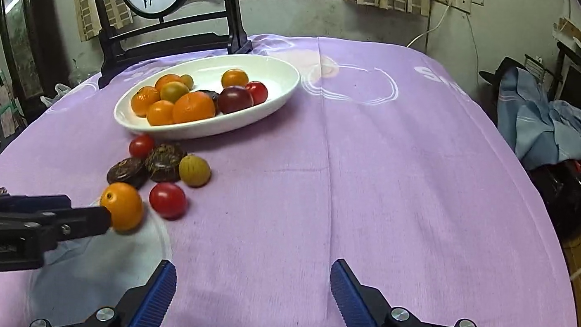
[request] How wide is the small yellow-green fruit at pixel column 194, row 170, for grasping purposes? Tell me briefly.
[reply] Looks like 2.9 cm.
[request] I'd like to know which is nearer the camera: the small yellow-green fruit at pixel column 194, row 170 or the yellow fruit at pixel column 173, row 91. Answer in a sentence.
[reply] The small yellow-green fruit is nearer.
